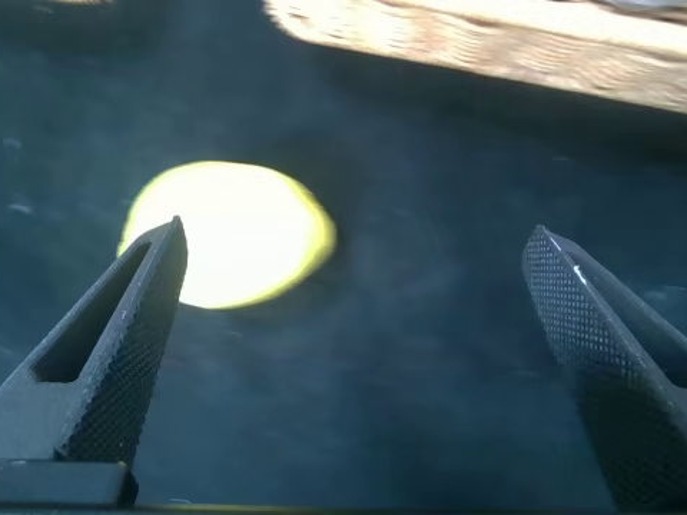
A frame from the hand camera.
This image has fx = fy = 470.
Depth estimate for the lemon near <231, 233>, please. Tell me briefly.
Depth: 18.8 cm.
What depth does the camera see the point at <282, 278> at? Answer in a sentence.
It's 19.9 cm away.
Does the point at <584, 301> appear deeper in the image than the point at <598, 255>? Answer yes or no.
No.
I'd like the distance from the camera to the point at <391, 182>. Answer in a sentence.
It's roughly 23.0 cm from the lens.
